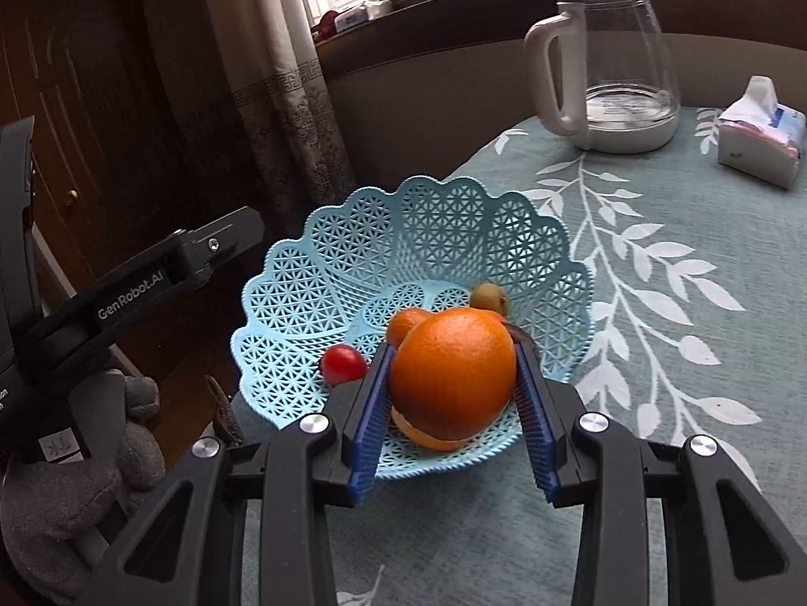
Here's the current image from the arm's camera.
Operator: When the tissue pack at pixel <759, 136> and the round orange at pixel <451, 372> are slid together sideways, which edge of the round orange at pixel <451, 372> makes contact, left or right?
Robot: right
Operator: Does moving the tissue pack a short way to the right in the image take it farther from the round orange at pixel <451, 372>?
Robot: yes
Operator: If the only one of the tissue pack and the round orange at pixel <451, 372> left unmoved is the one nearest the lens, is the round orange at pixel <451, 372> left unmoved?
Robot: yes
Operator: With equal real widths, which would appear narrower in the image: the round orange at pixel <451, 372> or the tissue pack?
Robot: the tissue pack
